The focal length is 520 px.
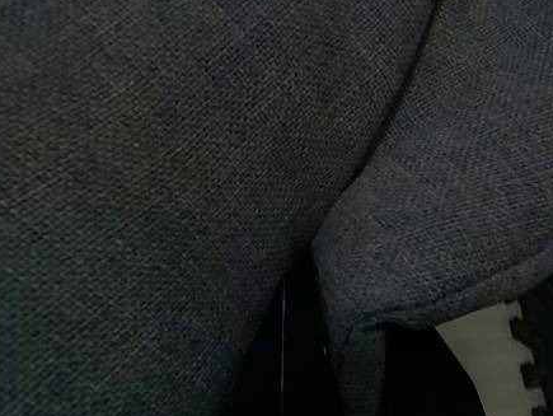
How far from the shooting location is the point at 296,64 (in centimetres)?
7.5

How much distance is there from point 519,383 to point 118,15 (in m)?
0.744

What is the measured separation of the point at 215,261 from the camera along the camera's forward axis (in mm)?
70

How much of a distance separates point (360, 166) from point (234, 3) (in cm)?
3.1

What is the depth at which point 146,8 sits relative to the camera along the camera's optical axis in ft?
0.225

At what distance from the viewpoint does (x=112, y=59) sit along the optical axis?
0.066 m

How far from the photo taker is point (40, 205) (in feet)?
0.202

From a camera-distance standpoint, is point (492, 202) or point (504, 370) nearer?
point (492, 202)

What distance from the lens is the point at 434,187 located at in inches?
2.82

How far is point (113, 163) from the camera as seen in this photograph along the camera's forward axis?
64 millimetres

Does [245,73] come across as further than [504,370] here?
No

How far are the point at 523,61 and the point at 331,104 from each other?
0.107 ft

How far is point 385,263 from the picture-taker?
68 millimetres

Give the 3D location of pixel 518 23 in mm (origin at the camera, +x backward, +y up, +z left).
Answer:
(-86, 31, -41)

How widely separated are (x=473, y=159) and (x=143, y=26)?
4.8cm

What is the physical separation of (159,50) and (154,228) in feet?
0.076

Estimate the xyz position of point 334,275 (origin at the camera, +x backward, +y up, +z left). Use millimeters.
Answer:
(-72, -9, -8)

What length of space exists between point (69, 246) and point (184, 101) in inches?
0.91

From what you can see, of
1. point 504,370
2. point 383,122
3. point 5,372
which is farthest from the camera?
point 504,370

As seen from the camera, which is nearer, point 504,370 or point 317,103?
point 317,103

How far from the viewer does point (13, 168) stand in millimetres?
61

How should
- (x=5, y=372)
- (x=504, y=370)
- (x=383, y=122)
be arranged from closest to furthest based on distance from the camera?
(x=5, y=372)
(x=383, y=122)
(x=504, y=370)

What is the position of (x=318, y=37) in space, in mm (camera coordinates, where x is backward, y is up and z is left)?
(-78, 26, -6)
